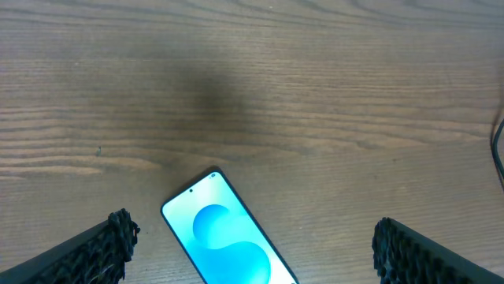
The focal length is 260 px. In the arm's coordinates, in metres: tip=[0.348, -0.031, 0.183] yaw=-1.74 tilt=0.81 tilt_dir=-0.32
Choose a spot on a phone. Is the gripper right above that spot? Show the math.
Phone: at (233, 255)
Where the gripper would land: (225, 233)
Gap right in the image ~ 0.010 m
Gap up in the image ~ -0.021 m
Image right, in the arm's axes = (cos(yaw), sin(yaw)) = (cos(-1.74), sin(-1.74)) = (-0.168, -0.986)
Image up, in the arm's axes = (-sin(yaw), cos(yaw)) = (0.986, -0.168)
Move = gap right * image right + gap up * image up = 0.010 * (-0.168, -0.986) + (-0.021) * (0.986, -0.168) = (-0.022, -0.006) m
Target = tip + move = (0.348, -0.031) + (-0.022, -0.006) = (0.326, -0.037) m
Distance to move = sqrt((-0.022)**2 + (-0.006)**2) = 0.023 m
Lined up (within 0.02 m)? 0.023 >= 0.02, so no
